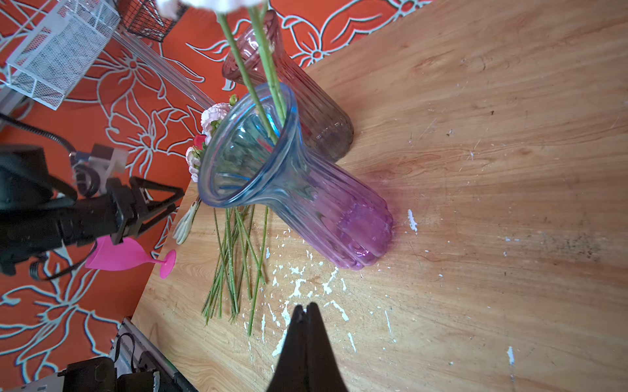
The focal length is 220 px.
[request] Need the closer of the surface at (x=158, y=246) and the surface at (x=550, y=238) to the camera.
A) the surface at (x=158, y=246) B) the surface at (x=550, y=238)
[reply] B) the surface at (x=550, y=238)
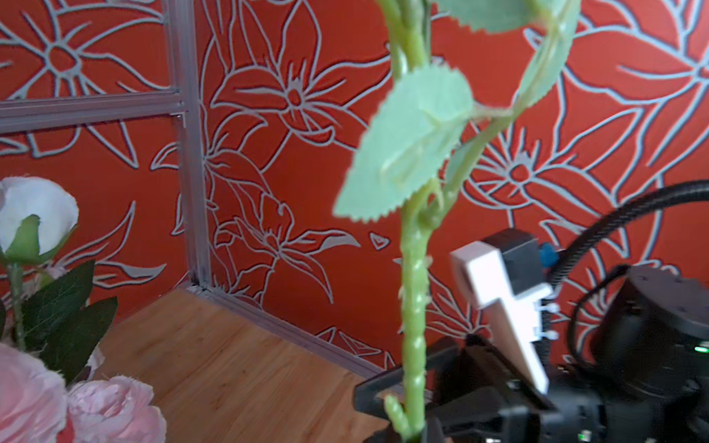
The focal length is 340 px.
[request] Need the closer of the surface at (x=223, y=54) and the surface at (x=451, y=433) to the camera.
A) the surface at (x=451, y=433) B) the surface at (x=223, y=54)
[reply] A) the surface at (x=451, y=433)
